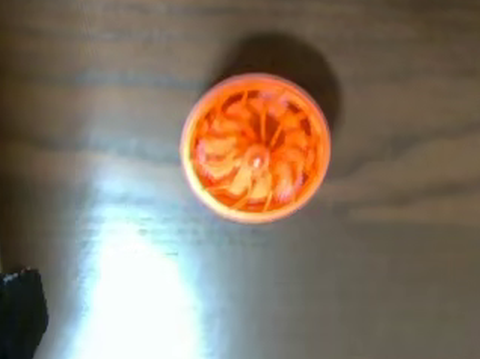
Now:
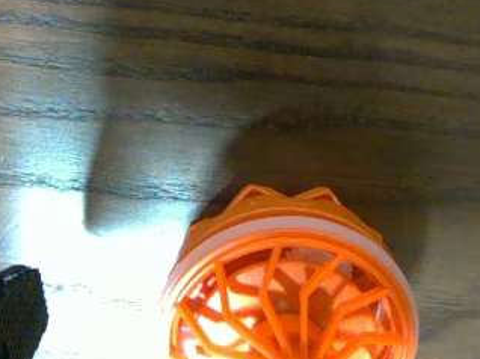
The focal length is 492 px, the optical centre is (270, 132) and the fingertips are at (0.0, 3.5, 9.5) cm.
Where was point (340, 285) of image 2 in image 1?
[283, 114]
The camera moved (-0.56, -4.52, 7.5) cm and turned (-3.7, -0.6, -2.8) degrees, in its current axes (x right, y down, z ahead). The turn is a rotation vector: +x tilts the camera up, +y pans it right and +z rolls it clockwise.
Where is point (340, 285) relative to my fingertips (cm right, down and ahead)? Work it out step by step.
Same point in image 1: (283, 114)
Lens distortion: small
Without the rotation = (283, 114) rotated by (3.7, 0.6, 2.8) degrees = (290, 83)
Disparity in y = 83 - 285 = -202 px
Pixels from centre = 83 - 132 = -49 px
Depth = (focal length * move down - pixels from centre * move ahead) / disparity = (492 * (-4.52) - (-49) * 7.5) / (-202) = (-2223.84 - (-367.5)) / (-202) = -1856.34 / (-202) = 9.2 cm
Right of the camera = (x - centre x) * depth / focal length = (340 - 270) * 9.2 / 492 = 1.3 cm
Down from the camera = (y - centre y) * depth / focal length = (285 - 132) * 9.2 / 492 = 2.9 cm
From the fingertips = (right, down, depth) - fingertips = (1.3, 2.9, 9.2) - (0.0, 3.5, 9.5) = (1.3, -0.6, -0.3) cm
Would the fingertips close on that exact spot? yes
